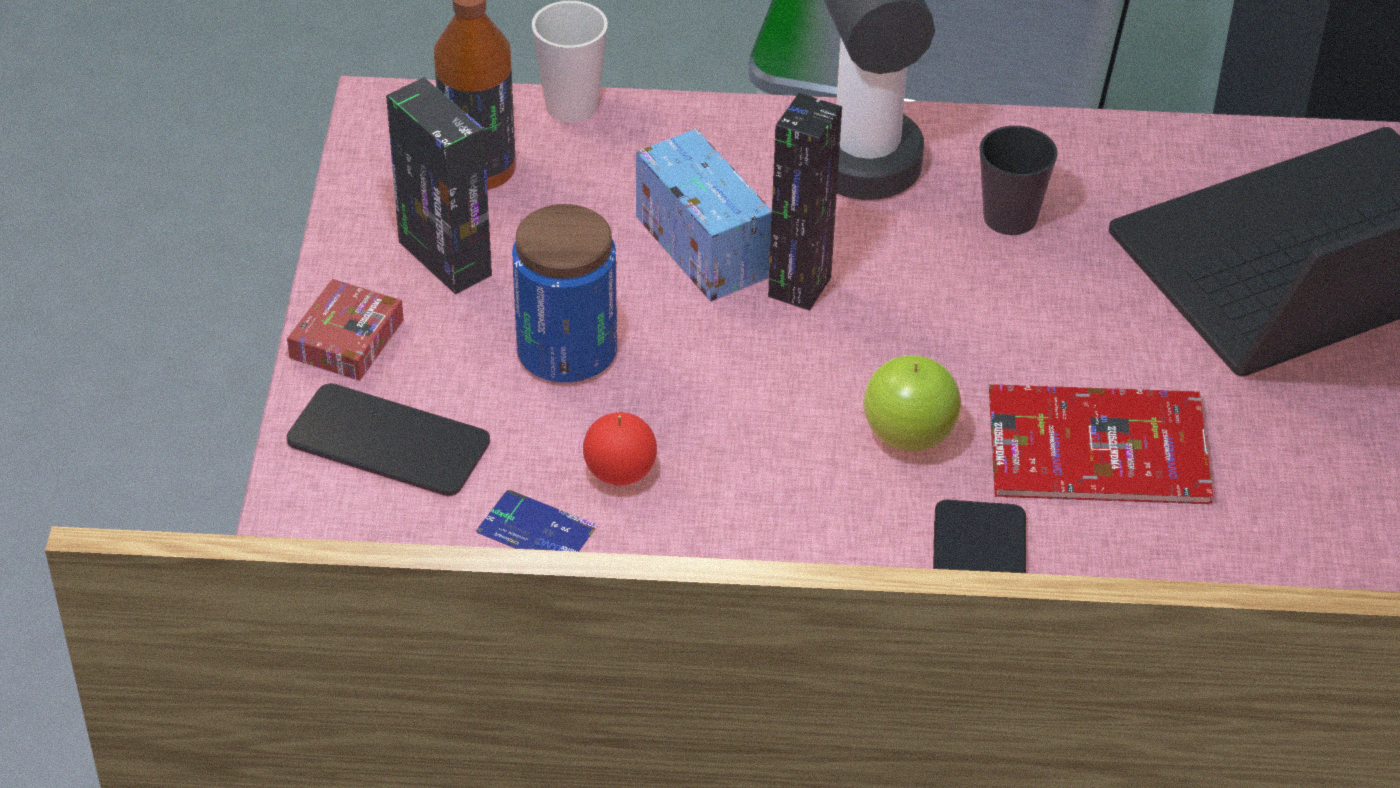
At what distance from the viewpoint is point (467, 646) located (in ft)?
5.756

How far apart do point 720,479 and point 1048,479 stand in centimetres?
27.4

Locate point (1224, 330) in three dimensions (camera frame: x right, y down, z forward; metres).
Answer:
(0.462, -0.056, 2.434)

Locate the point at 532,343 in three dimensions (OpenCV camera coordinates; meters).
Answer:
(-0.143, -0.043, 2.366)

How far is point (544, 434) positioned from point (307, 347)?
0.223 m

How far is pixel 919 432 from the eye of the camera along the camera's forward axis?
229.8 cm

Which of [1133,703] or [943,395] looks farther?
[943,395]

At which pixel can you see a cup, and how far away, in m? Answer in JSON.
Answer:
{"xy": [570, 58], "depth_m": 2.573}

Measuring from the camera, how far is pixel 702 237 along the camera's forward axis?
2430 mm

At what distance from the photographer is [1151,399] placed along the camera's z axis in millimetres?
2377

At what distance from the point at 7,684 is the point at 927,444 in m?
1.450

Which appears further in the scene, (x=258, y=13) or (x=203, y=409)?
(x=258, y=13)

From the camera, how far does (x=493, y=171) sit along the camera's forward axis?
255.7 cm

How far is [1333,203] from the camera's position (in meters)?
2.555

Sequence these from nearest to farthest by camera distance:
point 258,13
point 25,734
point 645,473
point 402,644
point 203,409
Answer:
point 402,644
point 645,473
point 25,734
point 203,409
point 258,13

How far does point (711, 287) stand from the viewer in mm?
2455

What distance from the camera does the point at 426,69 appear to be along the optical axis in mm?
4126

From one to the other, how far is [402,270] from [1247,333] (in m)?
0.754
